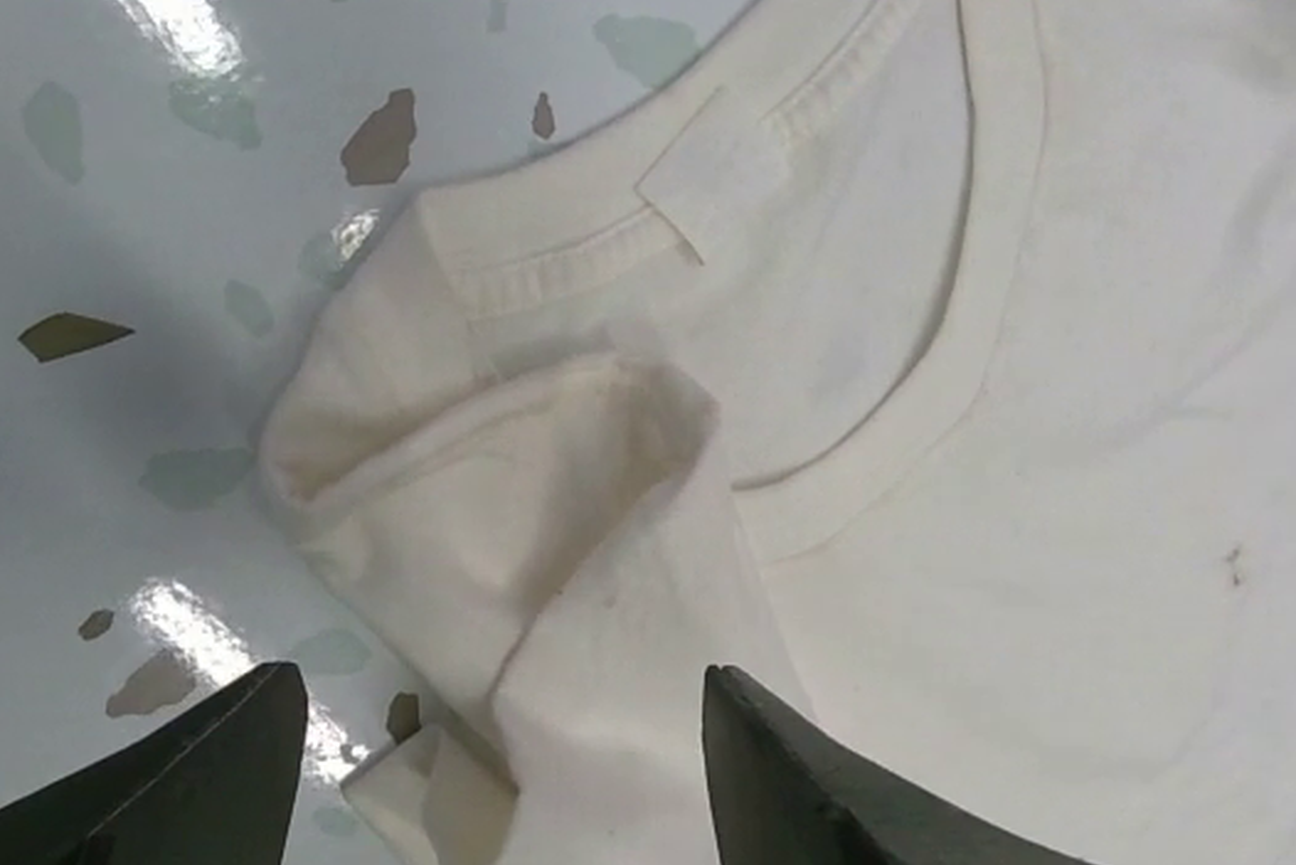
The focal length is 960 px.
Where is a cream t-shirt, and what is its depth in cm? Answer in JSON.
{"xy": [878, 378], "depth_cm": 24.9}
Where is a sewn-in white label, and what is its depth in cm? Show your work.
Position in the image: (725, 163)
Opposite edges: (670, 222), (764, 128)
Span in pixels = sqrt((764 - 670)^2 + (222 - 128)^2) = 133 px
Real span: about 3.1 cm
Depth = focal length * real span / span in pixels = 960 * 3.1 / 133 = 22.4 cm
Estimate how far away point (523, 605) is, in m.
0.23
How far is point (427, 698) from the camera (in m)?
0.23
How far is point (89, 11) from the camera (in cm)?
16.1
